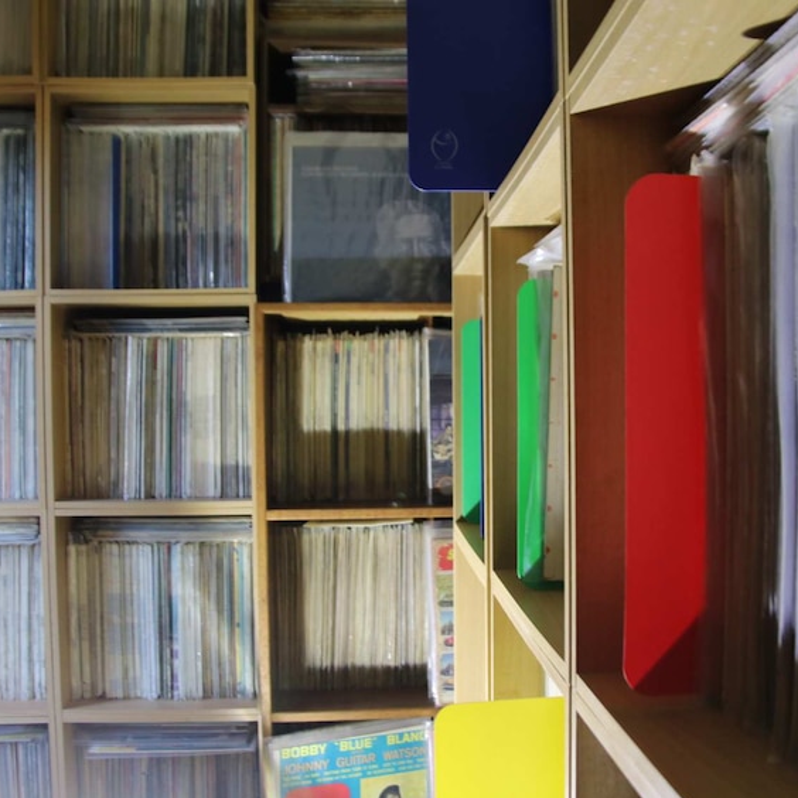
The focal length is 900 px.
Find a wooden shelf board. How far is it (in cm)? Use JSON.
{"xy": [153, 297], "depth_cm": 152.1}
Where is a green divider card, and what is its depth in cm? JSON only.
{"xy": [531, 437], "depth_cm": 91.7}
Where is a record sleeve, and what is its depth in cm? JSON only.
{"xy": [361, 222], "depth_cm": 159.6}
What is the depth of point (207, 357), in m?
1.605
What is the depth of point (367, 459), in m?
1.674
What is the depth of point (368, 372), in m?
1.654
